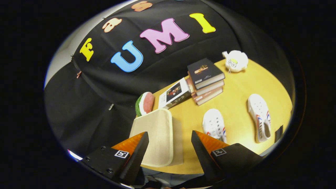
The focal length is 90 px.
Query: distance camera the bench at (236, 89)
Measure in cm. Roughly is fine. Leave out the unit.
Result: 38
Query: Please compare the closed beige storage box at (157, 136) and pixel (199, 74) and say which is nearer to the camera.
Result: closed beige storage box at (157, 136)
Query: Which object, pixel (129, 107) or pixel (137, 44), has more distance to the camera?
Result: pixel (129, 107)
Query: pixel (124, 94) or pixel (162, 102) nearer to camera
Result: pixel (162, 102)
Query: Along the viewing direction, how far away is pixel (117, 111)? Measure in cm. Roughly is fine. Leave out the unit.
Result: 104
